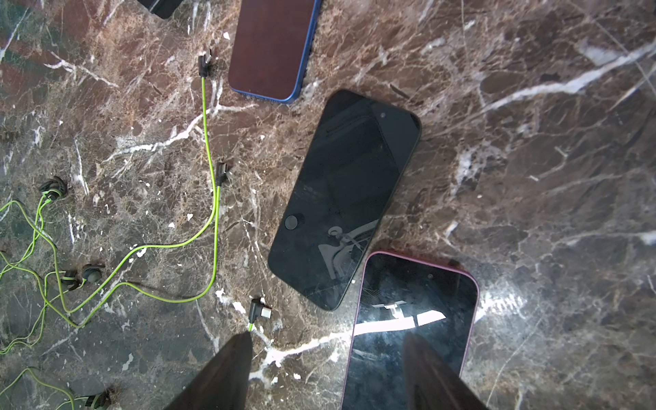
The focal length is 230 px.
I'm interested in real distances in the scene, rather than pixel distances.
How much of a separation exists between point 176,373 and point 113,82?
319mm

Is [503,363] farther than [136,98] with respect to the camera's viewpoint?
No

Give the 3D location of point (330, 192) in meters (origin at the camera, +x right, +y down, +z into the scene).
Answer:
(0.004, -0.013, 0.173)

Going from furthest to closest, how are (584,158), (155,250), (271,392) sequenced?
(155,250), (271,392), (584,158)

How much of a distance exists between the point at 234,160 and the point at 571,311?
10.19 inches

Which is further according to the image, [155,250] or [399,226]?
[155,250]

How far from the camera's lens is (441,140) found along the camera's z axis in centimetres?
15.2

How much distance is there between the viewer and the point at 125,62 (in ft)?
0.85

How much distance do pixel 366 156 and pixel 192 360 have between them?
262 millimetres

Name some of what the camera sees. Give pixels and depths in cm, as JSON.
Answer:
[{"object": "pink-edged phone", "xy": [407, 301], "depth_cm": 15.7}, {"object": "tabletop", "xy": [532, 169], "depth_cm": 13.6}]

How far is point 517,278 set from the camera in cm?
14.0

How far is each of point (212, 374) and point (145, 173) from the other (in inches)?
10.39

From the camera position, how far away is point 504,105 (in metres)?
0.14

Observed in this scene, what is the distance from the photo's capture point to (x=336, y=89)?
177mm

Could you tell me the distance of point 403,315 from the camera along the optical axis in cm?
15.9

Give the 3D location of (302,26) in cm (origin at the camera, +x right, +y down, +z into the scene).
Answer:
(-1.7, -13.3, 17.8)

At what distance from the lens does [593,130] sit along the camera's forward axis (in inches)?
4.99

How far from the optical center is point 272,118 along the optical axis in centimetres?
19.7
